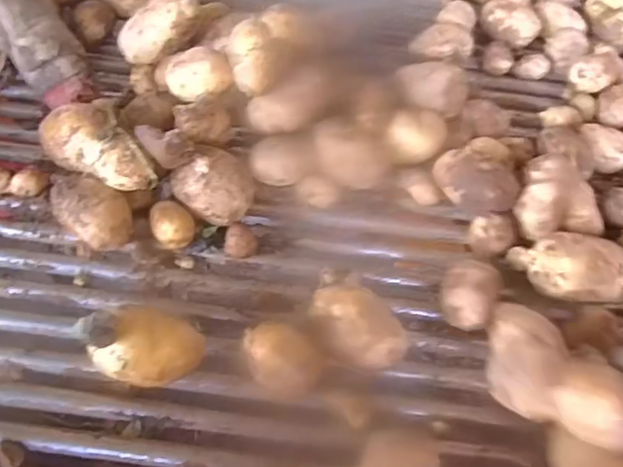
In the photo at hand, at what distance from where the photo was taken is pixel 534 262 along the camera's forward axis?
0.54 m

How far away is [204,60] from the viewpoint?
522mm

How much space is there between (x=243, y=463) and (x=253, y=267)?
175 millimetres

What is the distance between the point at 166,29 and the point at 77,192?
0.21 metres

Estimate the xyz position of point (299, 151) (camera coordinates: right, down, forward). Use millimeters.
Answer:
(-13, -81, 547)

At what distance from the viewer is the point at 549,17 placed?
771mm

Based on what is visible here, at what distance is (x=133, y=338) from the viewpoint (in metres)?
0.42

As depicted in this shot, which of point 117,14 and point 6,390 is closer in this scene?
point 6,390

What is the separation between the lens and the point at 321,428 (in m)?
0.46

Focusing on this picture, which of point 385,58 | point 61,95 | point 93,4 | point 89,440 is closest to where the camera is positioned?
point 89,440

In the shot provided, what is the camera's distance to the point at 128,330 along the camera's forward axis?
0.42 meters

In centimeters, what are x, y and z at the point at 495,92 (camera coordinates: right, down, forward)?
(22.8, -17.8, 73.2)

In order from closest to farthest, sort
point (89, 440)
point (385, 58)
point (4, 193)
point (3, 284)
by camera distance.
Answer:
1. point (89, 440)
2. point (3, 284)
3. point (4, 193)
4. point (385, 58)

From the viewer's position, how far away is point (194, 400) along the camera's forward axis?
457 millimetres

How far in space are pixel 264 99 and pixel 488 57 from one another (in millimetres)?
339

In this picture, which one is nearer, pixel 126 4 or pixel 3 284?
pixel 3 284

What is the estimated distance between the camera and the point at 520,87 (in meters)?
0.73

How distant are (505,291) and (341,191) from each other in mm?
196

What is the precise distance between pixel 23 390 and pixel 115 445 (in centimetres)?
9.0

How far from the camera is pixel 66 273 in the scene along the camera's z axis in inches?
19.62

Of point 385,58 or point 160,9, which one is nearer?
point 160,9

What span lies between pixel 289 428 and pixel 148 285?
0.18 m

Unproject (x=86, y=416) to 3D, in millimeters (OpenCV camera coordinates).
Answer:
(-181, 148, 433)
